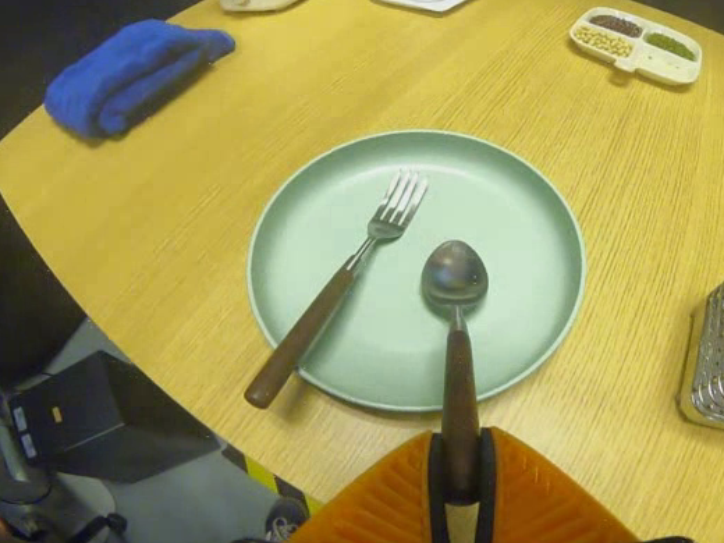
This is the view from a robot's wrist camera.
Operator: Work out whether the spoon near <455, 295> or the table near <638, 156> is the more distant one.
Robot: The table.
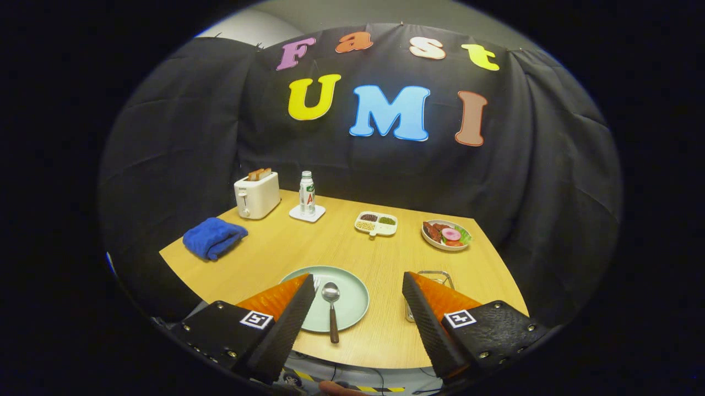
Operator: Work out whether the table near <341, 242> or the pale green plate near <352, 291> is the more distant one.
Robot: The table.
